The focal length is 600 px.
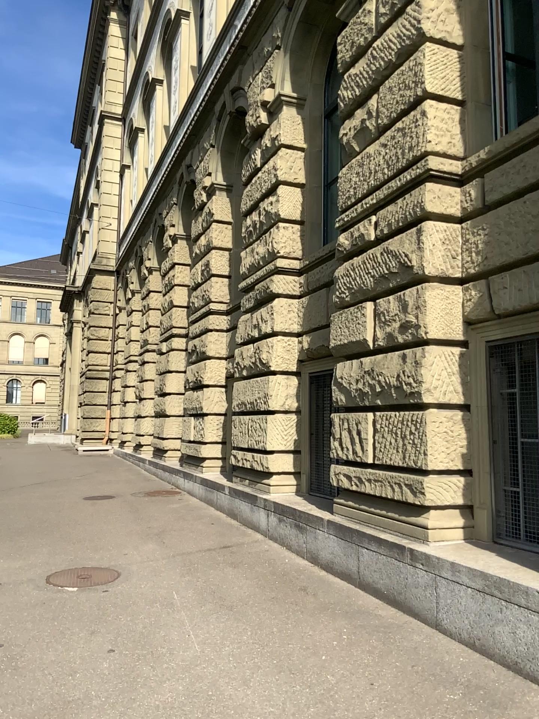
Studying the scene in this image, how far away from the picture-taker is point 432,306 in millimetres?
4867

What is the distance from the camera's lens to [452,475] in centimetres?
467

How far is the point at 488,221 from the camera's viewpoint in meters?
4.54

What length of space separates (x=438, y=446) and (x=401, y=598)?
1167mm

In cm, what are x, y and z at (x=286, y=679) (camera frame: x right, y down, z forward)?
(10, 187, 343)

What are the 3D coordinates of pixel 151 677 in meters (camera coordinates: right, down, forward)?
(-0.67, 1.86, 3.43)

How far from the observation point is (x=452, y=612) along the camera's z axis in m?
3.97

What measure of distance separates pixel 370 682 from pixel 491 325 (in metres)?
2.63

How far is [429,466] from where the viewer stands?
4734 millimetres

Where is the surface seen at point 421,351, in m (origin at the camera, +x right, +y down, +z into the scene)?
(1.23, -0.01, 4.86)

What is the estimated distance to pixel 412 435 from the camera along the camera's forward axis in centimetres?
481

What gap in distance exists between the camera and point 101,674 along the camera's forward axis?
3.42 meters

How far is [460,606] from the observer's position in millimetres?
3916

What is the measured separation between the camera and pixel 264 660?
3.67 m
